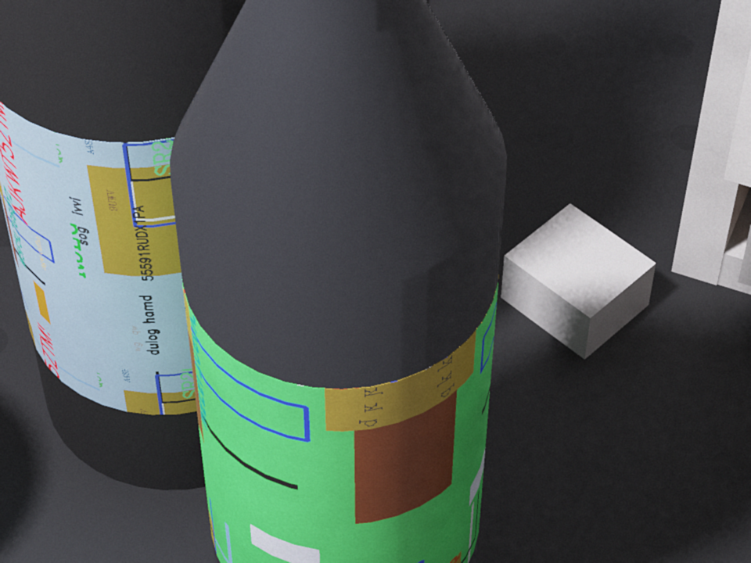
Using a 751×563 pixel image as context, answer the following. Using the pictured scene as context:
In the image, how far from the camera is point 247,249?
412mm

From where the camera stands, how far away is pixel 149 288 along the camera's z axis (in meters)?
0.53

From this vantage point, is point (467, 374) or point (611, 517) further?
point (611, 517)

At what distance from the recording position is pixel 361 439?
1.490ft

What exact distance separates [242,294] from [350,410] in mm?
42

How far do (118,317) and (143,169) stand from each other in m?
0.06

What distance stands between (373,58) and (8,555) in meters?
0.26

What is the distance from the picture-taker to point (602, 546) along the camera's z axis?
58.7 cm

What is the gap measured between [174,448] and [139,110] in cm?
14.4

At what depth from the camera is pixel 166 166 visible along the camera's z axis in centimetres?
49.0

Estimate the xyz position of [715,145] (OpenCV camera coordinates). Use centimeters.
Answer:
(10.7, -4.3, 60.7)

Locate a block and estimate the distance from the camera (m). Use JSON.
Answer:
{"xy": [577, 280], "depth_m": 0.627}

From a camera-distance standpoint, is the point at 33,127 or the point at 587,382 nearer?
the point at 33,127

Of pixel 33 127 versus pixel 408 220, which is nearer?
pixel 408 220

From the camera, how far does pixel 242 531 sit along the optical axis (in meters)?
0.50

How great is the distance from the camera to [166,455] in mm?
586

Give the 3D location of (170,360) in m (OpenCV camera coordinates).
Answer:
(-0.058, 0.023, 0.550)

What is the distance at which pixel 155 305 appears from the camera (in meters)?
0.53
